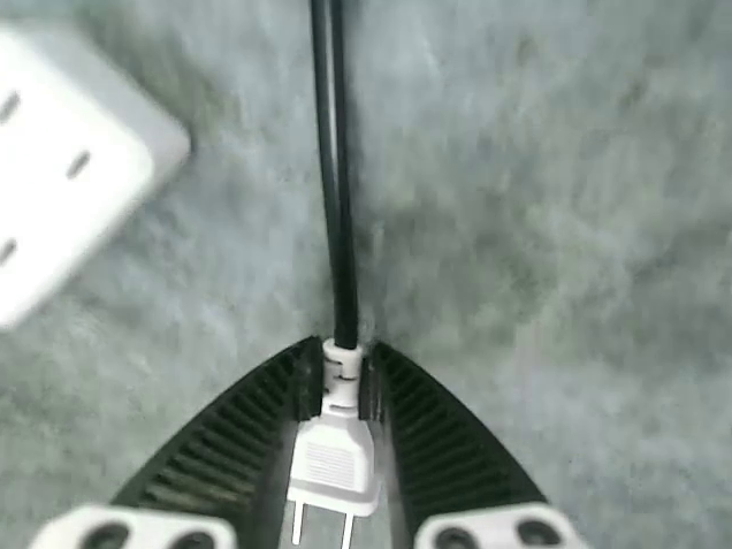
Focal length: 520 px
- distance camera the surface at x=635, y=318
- 11.2 centimetres
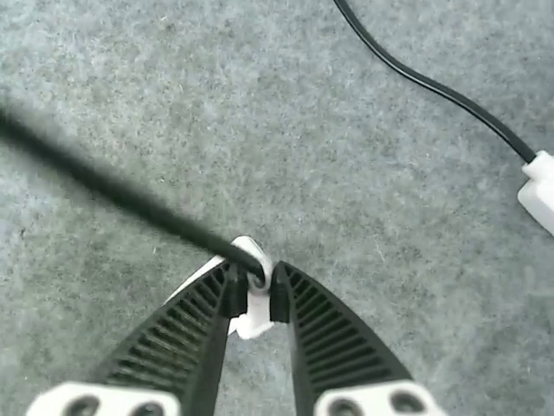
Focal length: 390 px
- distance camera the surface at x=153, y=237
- 18.8 centimetres
